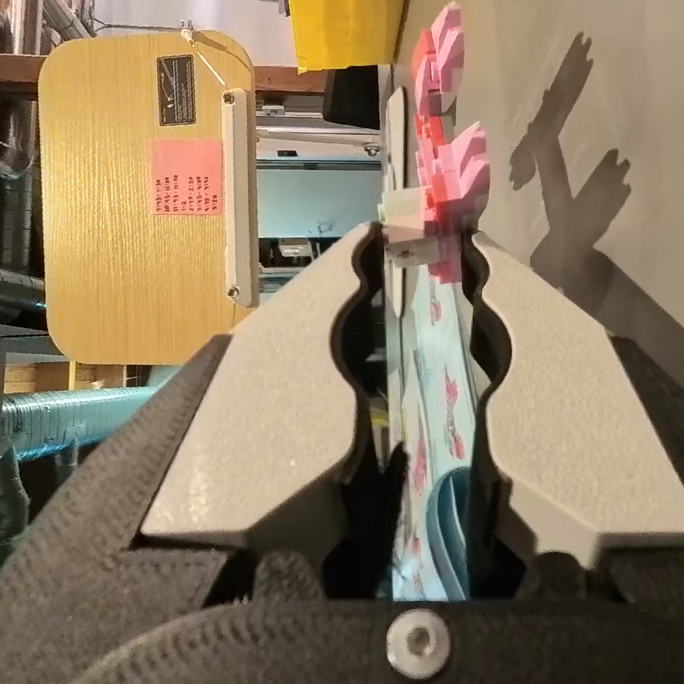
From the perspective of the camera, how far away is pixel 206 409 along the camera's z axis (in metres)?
0.086

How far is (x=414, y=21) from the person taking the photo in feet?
1.325

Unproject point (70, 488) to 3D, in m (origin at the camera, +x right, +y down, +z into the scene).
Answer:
(-0.034, 0.018, 0.078)

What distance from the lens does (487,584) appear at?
0.202 m

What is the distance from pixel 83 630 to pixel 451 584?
180 millimetres

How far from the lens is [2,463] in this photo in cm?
365.1

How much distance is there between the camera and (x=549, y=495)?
6.7 cm

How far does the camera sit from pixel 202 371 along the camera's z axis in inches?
3.67

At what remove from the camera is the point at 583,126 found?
131 millimetres

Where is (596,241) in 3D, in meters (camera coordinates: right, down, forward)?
(0.069, -0.027, 0.128)

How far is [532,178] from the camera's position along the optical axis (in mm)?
170

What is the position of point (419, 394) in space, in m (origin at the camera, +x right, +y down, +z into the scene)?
(0.068, 0.039, 0.419)

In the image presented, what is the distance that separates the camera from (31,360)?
11.836 feet
